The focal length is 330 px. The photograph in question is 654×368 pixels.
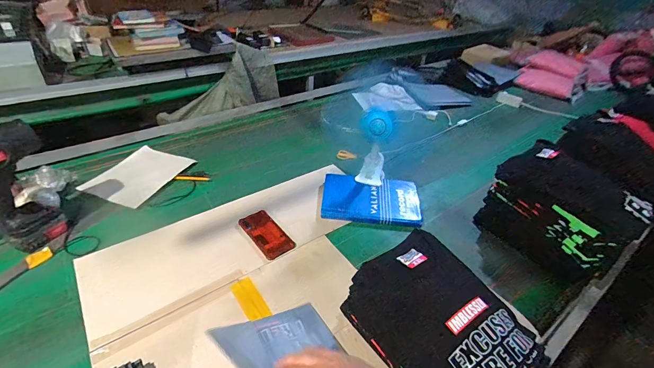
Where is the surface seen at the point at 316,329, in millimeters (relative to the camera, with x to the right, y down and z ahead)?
(-21, 287, 647)

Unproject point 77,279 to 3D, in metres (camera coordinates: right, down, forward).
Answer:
(-0.552, 0.210, 0.724)

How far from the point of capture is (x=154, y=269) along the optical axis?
2.511ft

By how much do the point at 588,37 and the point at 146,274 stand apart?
215.0cm

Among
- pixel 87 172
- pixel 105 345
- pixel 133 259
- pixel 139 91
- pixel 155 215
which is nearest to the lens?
pixel 105 345

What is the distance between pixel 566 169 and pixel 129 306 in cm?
110.3

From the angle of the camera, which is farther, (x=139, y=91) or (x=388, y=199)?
(x=139, y=91)

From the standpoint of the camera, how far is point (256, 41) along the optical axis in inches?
81.73

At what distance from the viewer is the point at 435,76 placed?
73.84 inches

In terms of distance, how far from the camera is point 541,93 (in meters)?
1.867

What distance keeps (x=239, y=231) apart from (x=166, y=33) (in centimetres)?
128.8

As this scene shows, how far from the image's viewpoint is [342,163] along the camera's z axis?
1170mm

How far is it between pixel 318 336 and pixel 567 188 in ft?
2.432

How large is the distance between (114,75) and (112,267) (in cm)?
128.0

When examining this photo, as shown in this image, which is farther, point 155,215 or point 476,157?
point 476,157

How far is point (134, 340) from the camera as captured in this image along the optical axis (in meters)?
0.632

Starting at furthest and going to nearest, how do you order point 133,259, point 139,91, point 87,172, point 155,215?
point 139,91, point 87,172, point 155,215, point 133,259

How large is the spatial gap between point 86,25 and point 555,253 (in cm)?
256.7

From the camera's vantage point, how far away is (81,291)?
2.312ft

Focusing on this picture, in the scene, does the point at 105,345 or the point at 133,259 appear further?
the point at 133,259

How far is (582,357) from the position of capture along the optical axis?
0.682m

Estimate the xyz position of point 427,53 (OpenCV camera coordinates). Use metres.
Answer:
(0.594, -0.770, 1.939)

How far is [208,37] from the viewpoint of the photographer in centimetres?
170.0
